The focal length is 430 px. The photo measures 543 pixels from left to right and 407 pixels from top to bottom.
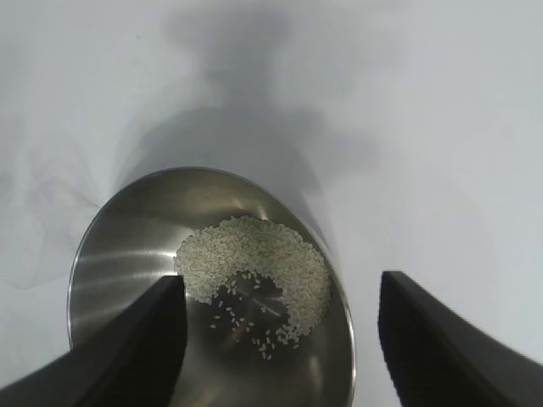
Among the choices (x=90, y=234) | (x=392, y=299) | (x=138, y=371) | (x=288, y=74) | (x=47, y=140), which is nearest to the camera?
(x=138, y=371)

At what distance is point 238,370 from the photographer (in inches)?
12.27

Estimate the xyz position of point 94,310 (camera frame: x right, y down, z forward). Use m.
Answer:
(-0.112, 0.073, 0.273)

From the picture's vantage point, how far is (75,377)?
72 mm

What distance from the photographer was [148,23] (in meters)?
0.364

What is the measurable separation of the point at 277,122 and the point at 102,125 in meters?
0.157

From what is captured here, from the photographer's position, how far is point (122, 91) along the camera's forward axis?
0.367m

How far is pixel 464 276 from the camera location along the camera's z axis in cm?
27.4

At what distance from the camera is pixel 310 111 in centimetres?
31.3

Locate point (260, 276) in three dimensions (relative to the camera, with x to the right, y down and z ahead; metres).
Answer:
(-0.010, 0.059, 0.312)

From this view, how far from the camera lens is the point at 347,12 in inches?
12.21

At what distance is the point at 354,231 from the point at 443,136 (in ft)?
0.278

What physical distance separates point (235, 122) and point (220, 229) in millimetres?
82

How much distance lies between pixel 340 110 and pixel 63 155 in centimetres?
24.4

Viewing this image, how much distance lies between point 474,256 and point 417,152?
2.93 inches

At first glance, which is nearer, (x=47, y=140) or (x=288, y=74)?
(x=288, y=74)

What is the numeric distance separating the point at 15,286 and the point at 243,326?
0.723ft

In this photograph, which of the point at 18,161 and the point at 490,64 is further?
the point at 18,161

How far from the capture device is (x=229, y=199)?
302mm

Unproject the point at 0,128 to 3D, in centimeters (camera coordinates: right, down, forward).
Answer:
(-25.5, -6.1, 40.9)

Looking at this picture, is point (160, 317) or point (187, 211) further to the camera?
point (187, 211)

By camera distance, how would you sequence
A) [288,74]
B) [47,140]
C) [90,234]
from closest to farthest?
[90,234] → [288,74] → [47,140]

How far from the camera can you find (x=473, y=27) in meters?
0.282
